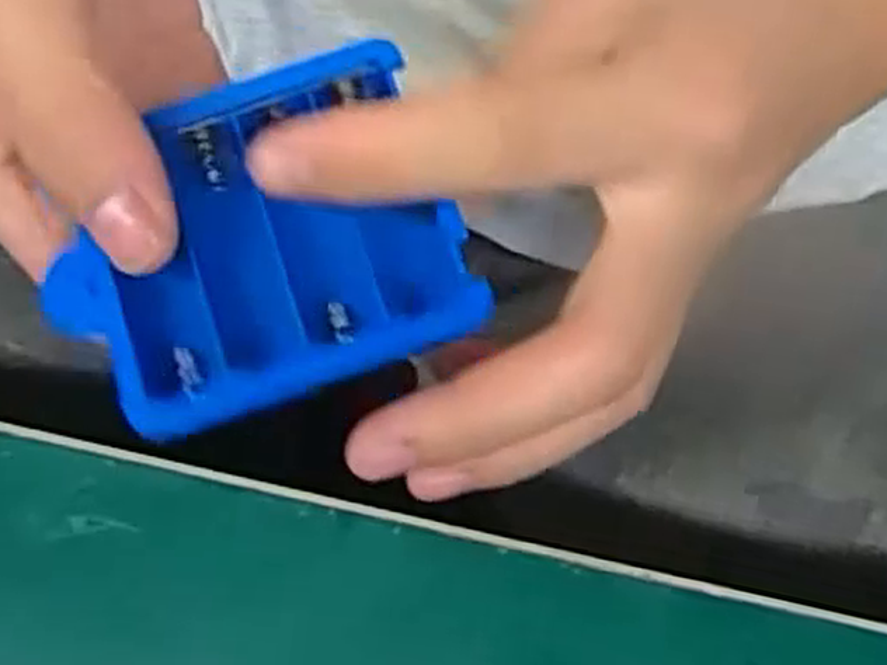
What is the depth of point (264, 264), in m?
0.202
